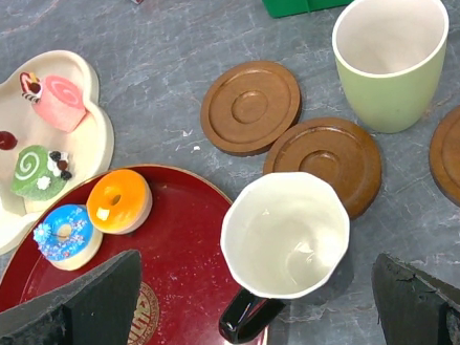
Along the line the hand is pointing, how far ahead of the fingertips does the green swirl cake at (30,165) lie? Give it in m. About 0.254 m
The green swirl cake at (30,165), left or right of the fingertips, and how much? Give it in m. Left: 0.252 m
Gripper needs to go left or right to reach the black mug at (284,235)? Right
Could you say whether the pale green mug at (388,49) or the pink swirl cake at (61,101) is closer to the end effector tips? The pale green mug
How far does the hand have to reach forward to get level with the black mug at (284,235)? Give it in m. About 0.078 m
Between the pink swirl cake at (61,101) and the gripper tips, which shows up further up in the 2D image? The pink swirl cake at (61,101)
